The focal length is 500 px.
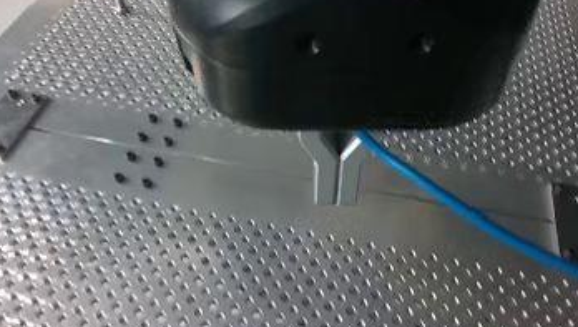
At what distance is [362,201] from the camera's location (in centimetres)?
52.0

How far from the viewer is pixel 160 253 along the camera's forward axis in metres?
0.477

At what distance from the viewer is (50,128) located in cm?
57.6

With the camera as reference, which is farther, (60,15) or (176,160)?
(60,15)

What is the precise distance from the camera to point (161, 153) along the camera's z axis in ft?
1.824

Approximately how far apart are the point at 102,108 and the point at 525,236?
485 mm

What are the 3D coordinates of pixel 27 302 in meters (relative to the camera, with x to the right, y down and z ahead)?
(-0.226, 0.121, 0.442)

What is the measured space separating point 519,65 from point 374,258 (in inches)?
14.53

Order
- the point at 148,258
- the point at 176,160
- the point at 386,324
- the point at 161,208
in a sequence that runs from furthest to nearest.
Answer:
the point at 176,160 → the point at 161,208 → the point at 148,258 → the point at 386,324

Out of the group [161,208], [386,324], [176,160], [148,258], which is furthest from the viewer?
[176,160]

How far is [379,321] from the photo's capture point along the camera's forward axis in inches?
17.21

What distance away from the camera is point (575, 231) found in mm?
497

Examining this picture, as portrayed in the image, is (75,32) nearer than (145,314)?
No

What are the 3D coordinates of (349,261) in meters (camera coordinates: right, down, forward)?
(0.058, 0.093, 0.477)

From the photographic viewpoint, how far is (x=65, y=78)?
0.630m

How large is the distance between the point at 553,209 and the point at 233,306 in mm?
338

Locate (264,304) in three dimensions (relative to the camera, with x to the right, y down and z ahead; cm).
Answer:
(-2.1, 12.5, 44.5)

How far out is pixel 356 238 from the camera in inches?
19.34

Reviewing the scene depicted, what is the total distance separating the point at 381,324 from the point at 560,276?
18.1 centimetres

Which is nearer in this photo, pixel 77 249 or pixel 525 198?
pixel 77 249

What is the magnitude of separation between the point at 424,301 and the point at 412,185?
131mm

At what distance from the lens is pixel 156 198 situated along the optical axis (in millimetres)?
518

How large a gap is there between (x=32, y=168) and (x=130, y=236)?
14.4 cm
